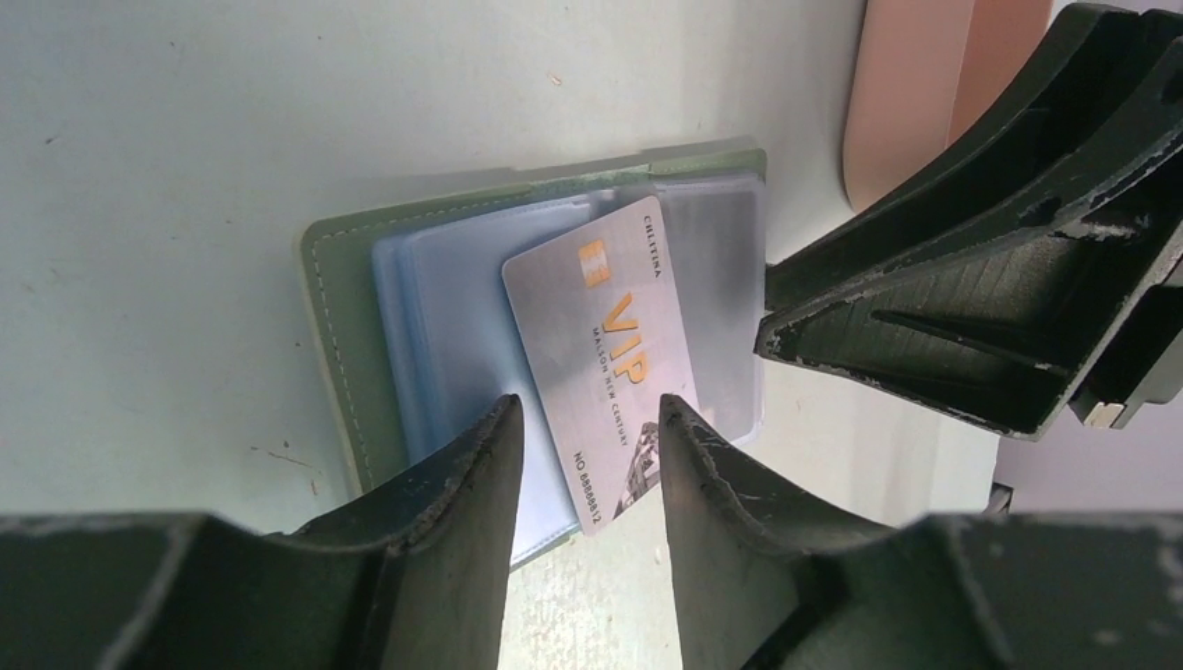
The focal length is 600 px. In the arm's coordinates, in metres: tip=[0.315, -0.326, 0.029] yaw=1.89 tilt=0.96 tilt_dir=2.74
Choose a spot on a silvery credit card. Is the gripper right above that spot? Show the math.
Silvery credit card: at (589, 282)
Spot straight below the gripper: (560, 398)
Error right in the picture ≈ 0.010 m
Error up in the picture ≈ 0.030 m
Picture right, in the arm's axes = (cos(yaw), sin(yaw)) = (cos(1.89), sin(1.89)) = (-0.314, 0.949)
Picture up, in the arm's axes = (-sin(yaw), cos(yaw)) = (-0.949, -0.314)
Move = error right * picture right + error up * picture up = 0.010 * (-0.314, 0.949) + 0.030 * (-0.949, -0.314) = (-0.032, 0.000) m
New position = tip + move = (0.315, -0.326) + (-0.032, 0.000) = (0.283, -0.326) m
Distance to move = sqrt((-0.032)^2 + 0.000^2) = 0.032 m
Lined up (within 0.02 m)? 0.032 >= 0.02, so no
